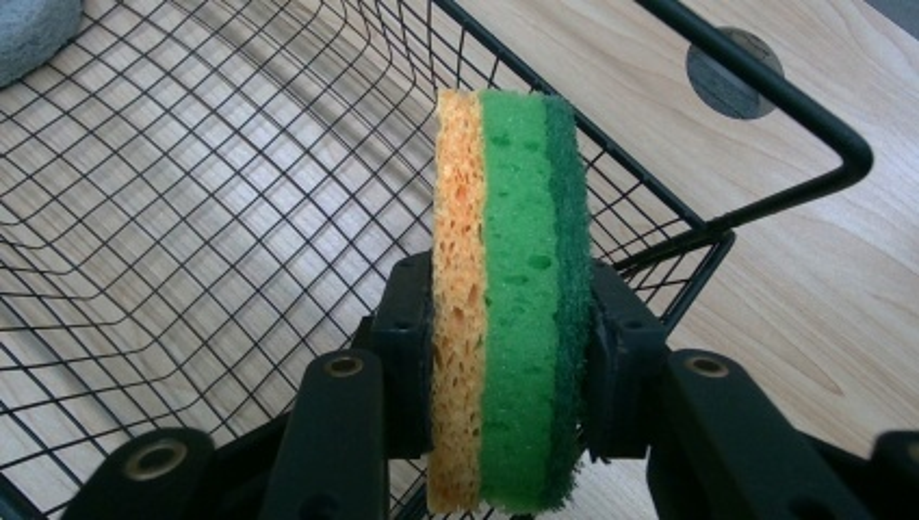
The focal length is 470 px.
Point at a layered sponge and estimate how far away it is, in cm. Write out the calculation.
Location: (512, 243)
Opposite edges: (435, 300), (589, 303)
Size in the image = √((589 - 435)² + (303 - 300)²) = 154 px
Real size ≈ 2.6 cm
Distance = focal length × real size / size in the image = 470 × 2.6 / 154 = 7.9 cm
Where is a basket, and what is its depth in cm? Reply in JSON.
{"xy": [217, 133], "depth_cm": 18.7}
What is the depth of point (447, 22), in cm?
20.9
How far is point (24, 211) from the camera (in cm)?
17.3
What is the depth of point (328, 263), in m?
0.180
